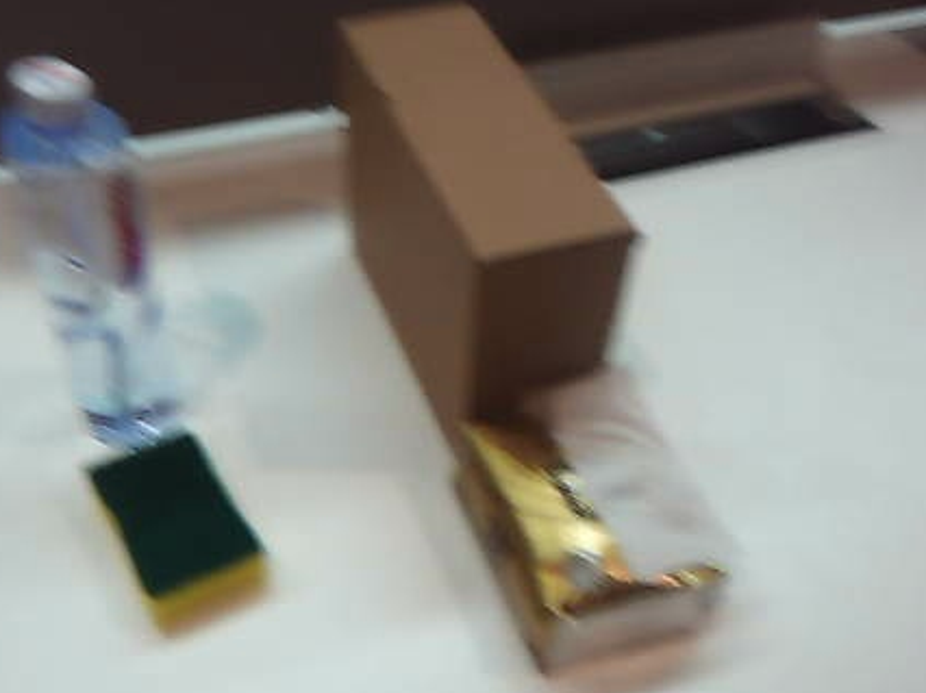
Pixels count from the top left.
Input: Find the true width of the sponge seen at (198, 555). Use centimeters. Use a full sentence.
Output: Width-wise, the sponge seen at (198, 555) comes in at 6.3cm.
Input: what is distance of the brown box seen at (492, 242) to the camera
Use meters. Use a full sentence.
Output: From the lens, the brown box seen at (492, 242) is about 0.501m away.
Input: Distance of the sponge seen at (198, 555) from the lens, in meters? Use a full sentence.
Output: In camera coordinates, the sponge seen at (198, 555) has a depth of 0.550m.
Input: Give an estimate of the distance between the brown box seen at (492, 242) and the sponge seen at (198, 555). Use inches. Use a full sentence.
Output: The Euclidean distance from the brown box seen at (492, 242) to the sponge seen at (198, 555) measures 9.2in.
